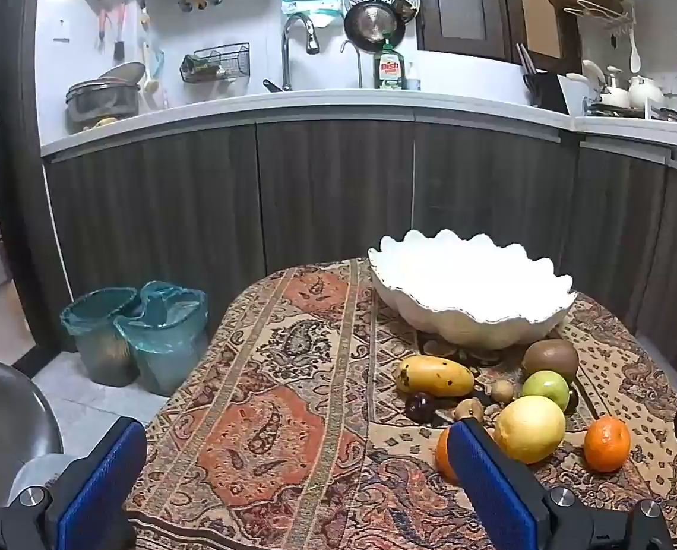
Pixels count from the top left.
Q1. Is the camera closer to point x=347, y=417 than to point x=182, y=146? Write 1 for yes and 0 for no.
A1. 1

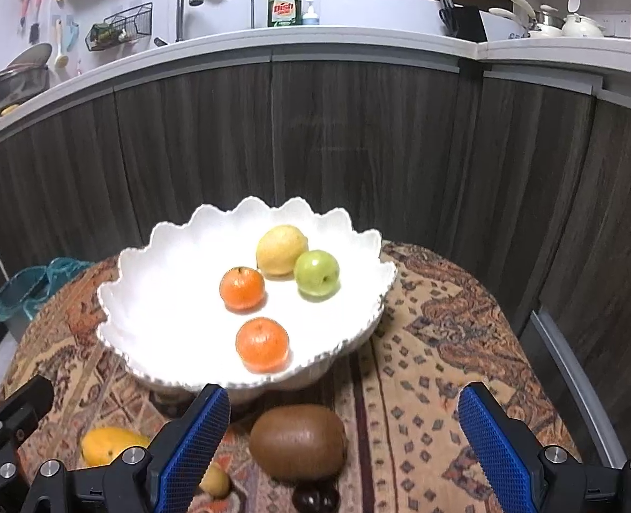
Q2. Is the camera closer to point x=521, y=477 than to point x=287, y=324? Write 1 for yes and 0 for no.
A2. 1

